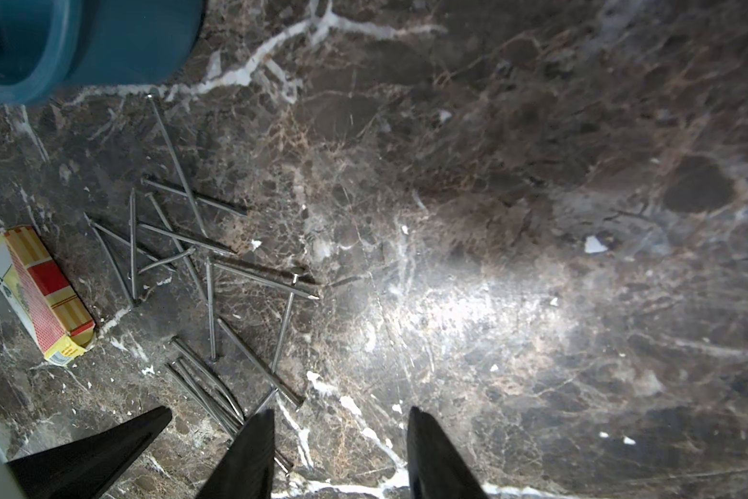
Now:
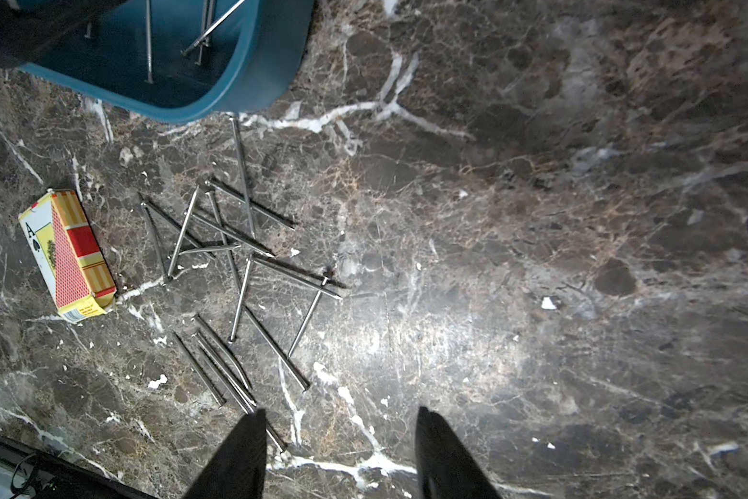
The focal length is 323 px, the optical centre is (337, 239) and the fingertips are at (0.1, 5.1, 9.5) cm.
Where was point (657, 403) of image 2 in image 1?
out of view
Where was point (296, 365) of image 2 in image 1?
[284, 379]
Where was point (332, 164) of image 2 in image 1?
[273, 121]
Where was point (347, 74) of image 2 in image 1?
out of view
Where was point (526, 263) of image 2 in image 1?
[553, 193]
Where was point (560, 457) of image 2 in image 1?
[645, 455]
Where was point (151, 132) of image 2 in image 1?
[80, 139]
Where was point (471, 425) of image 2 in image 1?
[512, 424]
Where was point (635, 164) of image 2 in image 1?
out of view
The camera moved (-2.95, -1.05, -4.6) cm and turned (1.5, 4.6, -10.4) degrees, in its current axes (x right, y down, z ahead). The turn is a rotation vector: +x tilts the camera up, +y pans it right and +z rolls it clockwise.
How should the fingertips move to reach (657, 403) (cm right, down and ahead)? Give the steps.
Match in image 1: out of view, so can't triangulate
Depth ≈ 15.7 cm
Right of the camera ≈ 15.7 cm
Down from the camera ≈ 7.4 cm
From the fingertips = (right, down, depth) − fingertips = (15.7, 7.4, 15.7) − (0.1, 5.1, 9.5) = (15.6, 2.3, 6.2) cm
Is that point where the fingertips would close? no
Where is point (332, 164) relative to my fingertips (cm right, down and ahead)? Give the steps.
Match in image 1: (273, 121)
Lens distortion: small
Corrected for the turn = (273, 121) rotated by (-1.5, -4.6, 10.4) degrees = (268, 117)
Shift in x = 268 − 332 = -64 px
Pixels from centre = 268 − 337 = -69 px
Depth = (focal length × move right − pixels from centre × move ahead) ÷ shift = (323 × (-2.95) − (-69) × (-4.6)) ÷ (-64) = (-952.85 − 317.4) ÷ (-64) = -1270.25 ÷ (-64) = 19.8 cm
Right of the camera ≈ -0.3 cm
Down from the camera ≈ -4.3 cm
From the fingertips = (right, down, depth) − fingertips = (-0.3, -4.3, 19.8) − (0.1, 5.1, 9.5) = (-0.4, -9.4, 10.3) cm
Is that point where the fingertips would close? no
